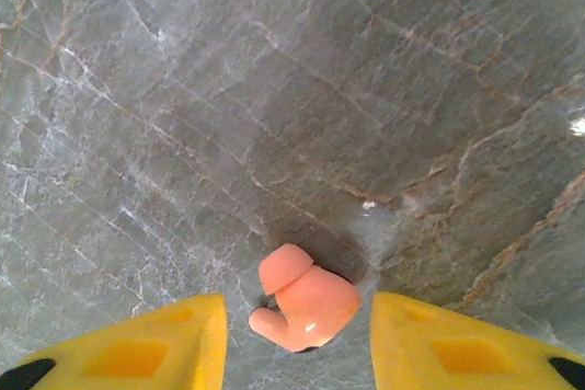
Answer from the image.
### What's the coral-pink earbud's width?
~21 mm

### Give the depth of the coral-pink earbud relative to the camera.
~91 mm

